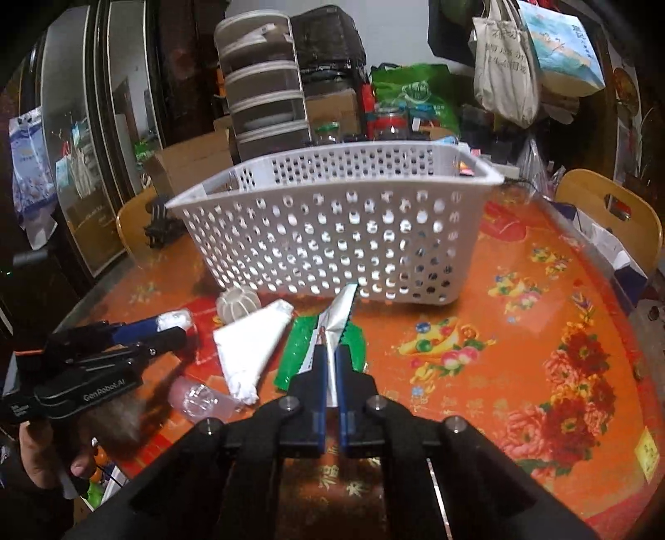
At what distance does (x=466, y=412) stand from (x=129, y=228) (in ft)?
2.721

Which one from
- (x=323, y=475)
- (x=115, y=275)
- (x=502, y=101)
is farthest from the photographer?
(x=502, y=101)

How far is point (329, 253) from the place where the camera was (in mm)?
202

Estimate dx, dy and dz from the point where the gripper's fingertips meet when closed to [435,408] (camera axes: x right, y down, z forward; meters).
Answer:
(0.072, 0.048, 0.022)

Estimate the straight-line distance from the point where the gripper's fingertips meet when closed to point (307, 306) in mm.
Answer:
129

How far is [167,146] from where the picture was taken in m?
0.830

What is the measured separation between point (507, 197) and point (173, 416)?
659 millimetres

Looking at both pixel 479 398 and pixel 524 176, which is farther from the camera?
pixel 524 176

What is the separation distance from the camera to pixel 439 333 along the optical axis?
20.2 centimetres

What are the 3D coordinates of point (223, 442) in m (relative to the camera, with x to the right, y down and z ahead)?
(-0.033, 0.049, 0.064)

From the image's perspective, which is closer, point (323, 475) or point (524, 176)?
point (323, 475)

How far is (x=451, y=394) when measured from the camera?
15.6 centimetres

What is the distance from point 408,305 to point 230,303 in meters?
0.166

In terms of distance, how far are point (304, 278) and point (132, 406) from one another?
0.217 m

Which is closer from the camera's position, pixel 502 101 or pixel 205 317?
pixel 205 317

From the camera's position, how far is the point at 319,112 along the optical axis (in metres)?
0.920

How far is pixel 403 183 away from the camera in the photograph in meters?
0.146

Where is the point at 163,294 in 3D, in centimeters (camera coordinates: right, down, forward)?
(-24.5, 1.3, 31.8)

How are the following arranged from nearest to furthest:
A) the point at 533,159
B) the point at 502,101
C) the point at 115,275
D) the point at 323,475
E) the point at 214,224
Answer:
the point at 323,475 → the point at 214,224 → the point at 115,275 → the point at 502,101 → the point at 533,159

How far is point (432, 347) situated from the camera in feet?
0.631

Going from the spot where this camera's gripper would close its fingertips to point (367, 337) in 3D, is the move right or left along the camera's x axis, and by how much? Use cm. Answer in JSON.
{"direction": "right", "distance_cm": 3.1}

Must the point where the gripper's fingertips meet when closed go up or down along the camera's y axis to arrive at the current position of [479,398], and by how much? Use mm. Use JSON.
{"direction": "down", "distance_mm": 45}

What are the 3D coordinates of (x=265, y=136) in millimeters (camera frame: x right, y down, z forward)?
(-183, -428, 624)

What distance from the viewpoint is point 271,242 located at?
0.205 meters

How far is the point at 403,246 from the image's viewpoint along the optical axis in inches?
7.11

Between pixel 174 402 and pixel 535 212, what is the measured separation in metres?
0.622

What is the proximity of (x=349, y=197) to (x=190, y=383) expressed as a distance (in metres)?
0.179
